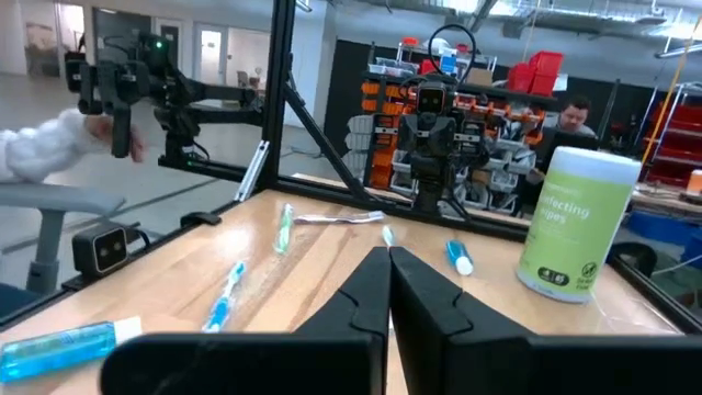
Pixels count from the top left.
The depth of the point at (x=47, y=74) is 4.4 metres.
The depth of the point at (x=257, y=150) is 0.8 metres.
The depth of the point at (x=562, y=26) is 4.2 metres.
The depth of the point at (x=524, y=209) is 2.4 metres.
The depth of the point at (x=11, y=191) is 0.7 metres.
The depth of the point at (x=529, y=97) is 2.1 metres.
The range from the camera to the point at (x=494, y=90) is 2.1 metres.
The point at (x=562, y=26) lies at a distance from the point at (x=11, y=191) of about 5.2 metres.
